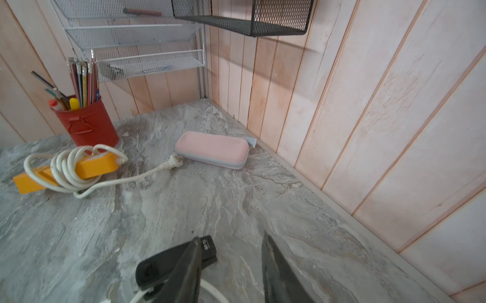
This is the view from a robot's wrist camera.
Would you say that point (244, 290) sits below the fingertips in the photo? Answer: Yes.
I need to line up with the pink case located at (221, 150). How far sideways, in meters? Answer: 0.030 m left.
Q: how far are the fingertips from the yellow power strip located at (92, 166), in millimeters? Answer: 355 mm.
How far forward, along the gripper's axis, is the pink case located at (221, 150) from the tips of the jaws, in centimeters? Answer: 28.4 cm.
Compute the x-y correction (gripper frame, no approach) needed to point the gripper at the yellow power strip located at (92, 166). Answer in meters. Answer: 0.272 m left, 0.085 m down.
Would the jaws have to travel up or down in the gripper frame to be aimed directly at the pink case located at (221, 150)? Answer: Down.
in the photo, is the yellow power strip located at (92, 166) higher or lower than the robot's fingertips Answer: Higher.
